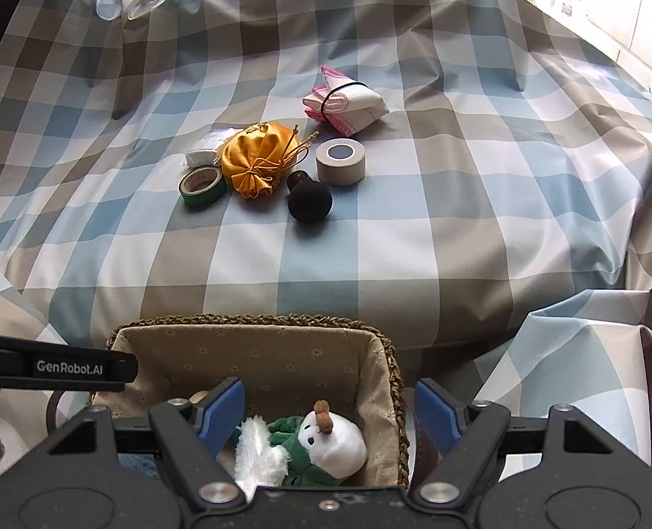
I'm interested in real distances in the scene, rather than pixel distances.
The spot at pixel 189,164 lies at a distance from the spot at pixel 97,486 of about 41.1 centimeters.
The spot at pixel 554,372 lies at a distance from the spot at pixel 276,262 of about 22.7 centimeters.
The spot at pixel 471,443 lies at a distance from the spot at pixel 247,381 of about 27.5 centimeters.
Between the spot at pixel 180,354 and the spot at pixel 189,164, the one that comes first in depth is the spot at pixel 180,354.
